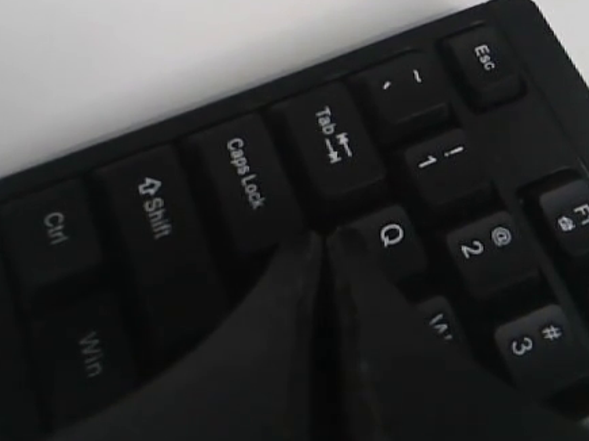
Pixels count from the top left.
how far is the keyboard near (455, 141) off the gripper centerline, left or right?
=> 2.8 centimeters right.
How far ahead of the fingertips, along the approach axis, is the keyboard near (455, 141)?
=> 2.7 centimeters.
